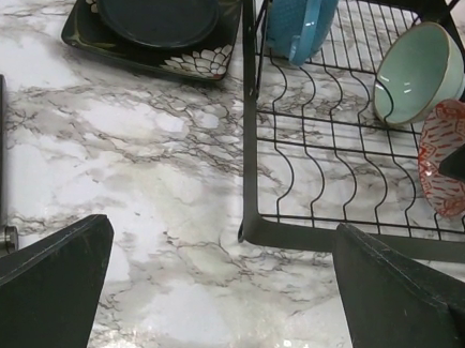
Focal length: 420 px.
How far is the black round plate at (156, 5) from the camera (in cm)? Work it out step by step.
Physical span ≈ 14.9 cm
Opposite edges: (98, 6), (219, 6)
Span in pixels = 219 − 98 = 121 px
Depth = focal length × physical span / span in pixels = 420 × 14.9 / 121 = 51.7 cm
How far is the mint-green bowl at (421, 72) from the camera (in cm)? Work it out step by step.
Physical span ≈ 11.7 cm
Opposite edges: (372, 101), (457, 49)
Span in pixels = √((457 − 372)² + (101 − 49)²) = 100 px
Depth = focal length × physical span / span in pixels = 420 × 11.7 / 100 = 49.1 cm
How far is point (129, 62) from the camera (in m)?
0.465
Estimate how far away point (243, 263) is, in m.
0.405
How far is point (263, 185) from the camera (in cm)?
45.2
